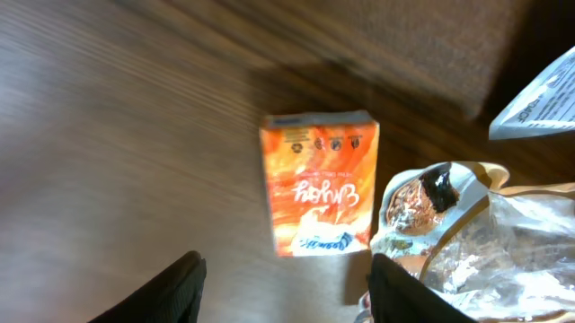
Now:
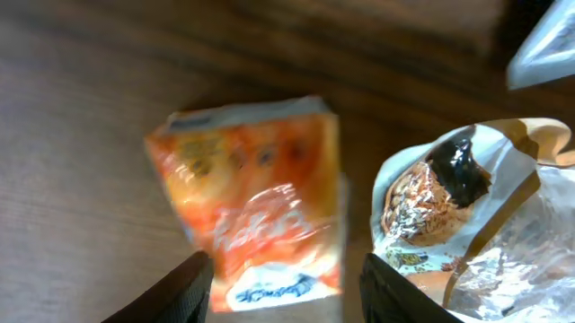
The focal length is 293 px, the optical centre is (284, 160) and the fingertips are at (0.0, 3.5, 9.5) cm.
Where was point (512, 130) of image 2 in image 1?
[476, 168]
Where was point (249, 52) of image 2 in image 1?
[327, 86]
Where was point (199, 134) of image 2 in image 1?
[297, 128]
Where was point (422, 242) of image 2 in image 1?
[410, 233]
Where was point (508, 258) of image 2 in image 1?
[464, 250]
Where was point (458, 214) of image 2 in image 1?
[436, 217]
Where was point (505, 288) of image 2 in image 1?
[460, 270]
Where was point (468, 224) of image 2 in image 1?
[441, 224]
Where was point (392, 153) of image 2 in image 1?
[398, 171]
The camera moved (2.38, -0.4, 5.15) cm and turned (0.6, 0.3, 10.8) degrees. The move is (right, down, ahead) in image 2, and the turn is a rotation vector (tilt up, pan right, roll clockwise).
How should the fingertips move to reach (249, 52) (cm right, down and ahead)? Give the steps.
Same point in image 1: (327, 86)
Lens distortion: small
With the camera's turn undone = (327, 86) rotated by (-0.6, -0.3, -10.8) degrees = (311, 83)
Shift in x = 311 - 249 = 62 px
Pixels from centre = 311 - 284 = 27 px
Depth = (focal length × move right - pixels from centre × move ahead) / shift = (293 × 2.38 - 27 × 5.15) / 62 = (697.34 - 139.05) / 62 = 558.29 / 62 = 9.0 cm
Right of the camera = (x - centre x) × depth / focal length = (249 - 284) × 9.0 / 293 = -1.1 cm
Down from the camera = (y - centre y) × depth / focal length = (52 - 160) × 9.0 / 293 = -3.3 cm
Offset = (right, down, depth) - fingertips = (-1.1, -3.3, 9.0) - (0.0, 3.5, 9.5) = (-1.1, -6.8, -0.5) cm
If I closed now, would that point be between the fingertips? no
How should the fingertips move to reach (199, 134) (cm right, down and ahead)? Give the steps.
Same point in image 1: (297, 128)
Lens distortion: small
With the camera's turn undone = (297, 128) rotated by (-0.6, -0.3, -10.8) degrees = (290, 129)
Shift in x = 290 - 199 = 91 px
Pixels from centre = 290 - 284 = 6 px
Depth = (focal length × move right - pixels from centre × move ahead) / shift = (293 × 2.38 - 6 × 5.15) / 91 = (697.34 - 30.9) / 91 = 666.44 / 91 = 7.3 cm
Right of the camera = (x - centre x) × depth / focal length = (199 - 284) × 7.3 / 293 = -2.1 cm
Down from the camera = (y - centre y) × depth / focal length = (134 - 160) × 7.3 / 293 = -0.6 cm
Offset = (right, down, depth) - fingertips = (-2.1, -0.6, 7.3) - (0.0, 3.5, 9.5) = (-2.1, -4.1, -2.2) cm
If I closed now, would that point be between the fingertips? no
